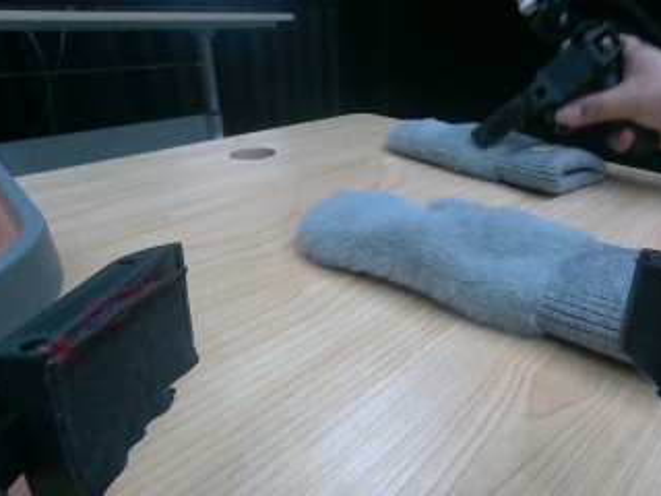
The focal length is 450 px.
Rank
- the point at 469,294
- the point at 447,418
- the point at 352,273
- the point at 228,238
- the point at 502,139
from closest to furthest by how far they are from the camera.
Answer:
the point at 447,418
the point at 469,294
the point at 352,273
the point at 228,238
the point at 502,139

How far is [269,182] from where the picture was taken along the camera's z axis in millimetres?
407

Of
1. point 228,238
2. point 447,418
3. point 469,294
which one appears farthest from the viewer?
point 228,238

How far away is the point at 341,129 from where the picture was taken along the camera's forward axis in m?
0.59

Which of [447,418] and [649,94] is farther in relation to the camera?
[649,94]

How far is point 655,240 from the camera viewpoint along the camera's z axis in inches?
11.27

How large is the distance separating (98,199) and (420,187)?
271 mm

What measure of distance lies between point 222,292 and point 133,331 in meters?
0.18

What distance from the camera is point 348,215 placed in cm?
26.2

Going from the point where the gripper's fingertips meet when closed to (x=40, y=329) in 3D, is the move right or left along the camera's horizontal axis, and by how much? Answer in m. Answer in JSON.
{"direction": "left", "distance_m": 0.056}

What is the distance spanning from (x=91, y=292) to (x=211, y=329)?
153mm

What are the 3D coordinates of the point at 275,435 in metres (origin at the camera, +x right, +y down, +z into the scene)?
(-0.019, 0.067, 0.161)

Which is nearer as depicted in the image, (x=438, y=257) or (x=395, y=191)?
(x=438, y=257)

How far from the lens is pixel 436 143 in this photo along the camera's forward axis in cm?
43.5

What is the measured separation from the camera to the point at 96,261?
28.2cm

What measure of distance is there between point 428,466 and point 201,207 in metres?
0.27

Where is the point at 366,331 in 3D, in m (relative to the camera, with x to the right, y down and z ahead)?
(0.018, 0.040, 0.212)

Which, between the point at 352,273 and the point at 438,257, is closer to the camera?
the point at 438,257

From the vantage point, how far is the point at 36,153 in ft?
4.35

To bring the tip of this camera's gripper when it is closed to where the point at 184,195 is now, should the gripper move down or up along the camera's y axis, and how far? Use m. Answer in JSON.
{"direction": "up", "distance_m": 0.051}

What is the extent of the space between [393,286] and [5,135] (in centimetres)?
139.0

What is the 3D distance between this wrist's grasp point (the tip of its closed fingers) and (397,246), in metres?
0.12

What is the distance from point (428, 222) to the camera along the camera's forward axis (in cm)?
23.4

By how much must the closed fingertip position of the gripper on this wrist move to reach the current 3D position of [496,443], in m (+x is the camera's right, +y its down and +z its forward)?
(0.040, 0.062, 0.041)

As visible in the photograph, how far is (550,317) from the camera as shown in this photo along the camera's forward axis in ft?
0.62

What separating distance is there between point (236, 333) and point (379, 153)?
0.32 meters

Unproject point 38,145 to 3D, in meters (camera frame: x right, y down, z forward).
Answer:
(-0.826, -0.291, 1.320)
